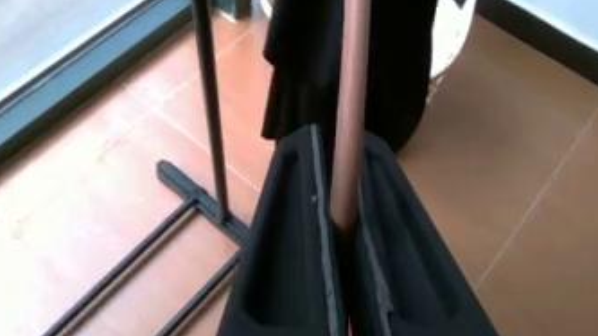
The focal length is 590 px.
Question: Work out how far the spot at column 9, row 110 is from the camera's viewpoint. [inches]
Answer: About 52.1 in.

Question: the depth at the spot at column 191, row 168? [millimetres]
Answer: About 1330 mm.

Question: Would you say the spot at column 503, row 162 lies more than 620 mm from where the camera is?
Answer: Yes.

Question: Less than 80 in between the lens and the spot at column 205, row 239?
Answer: Yes.

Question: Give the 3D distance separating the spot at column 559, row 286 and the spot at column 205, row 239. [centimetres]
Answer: About 74.0 cm.

